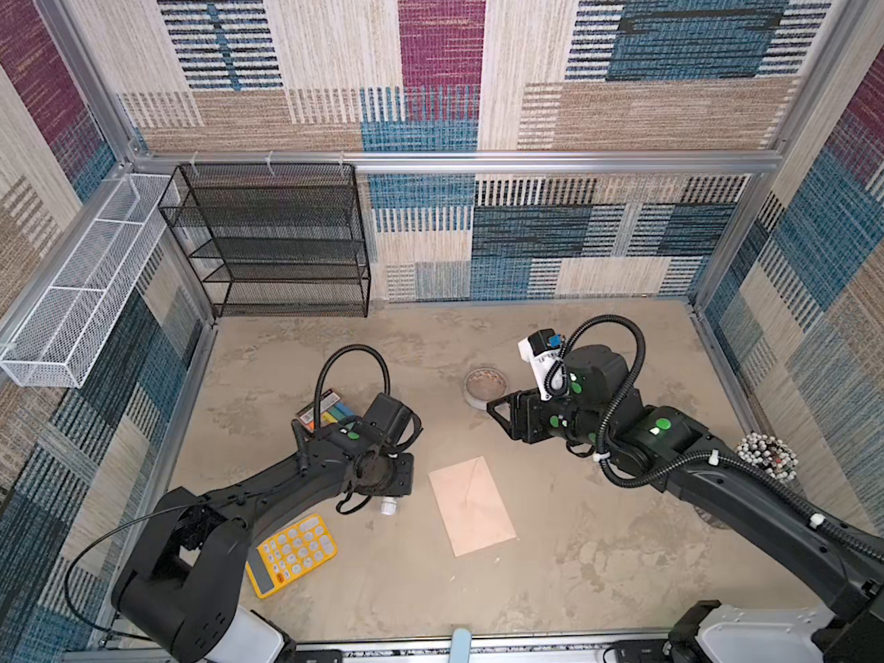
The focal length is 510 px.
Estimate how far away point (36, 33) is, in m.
0.743
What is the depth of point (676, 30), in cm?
80.4
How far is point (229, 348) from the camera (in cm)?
115.7
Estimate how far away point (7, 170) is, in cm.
68.9
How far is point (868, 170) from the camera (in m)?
0.771
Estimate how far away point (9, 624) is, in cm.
68.4
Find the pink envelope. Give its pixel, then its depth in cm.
(473, 511), 90.1 cm
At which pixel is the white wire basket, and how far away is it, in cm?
(54, 346), 71.1 cm
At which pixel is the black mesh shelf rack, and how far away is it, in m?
(270, 239), 1.113 m
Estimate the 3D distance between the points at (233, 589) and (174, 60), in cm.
80.8
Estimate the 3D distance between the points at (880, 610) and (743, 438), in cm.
42.1
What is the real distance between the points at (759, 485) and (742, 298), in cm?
74.9
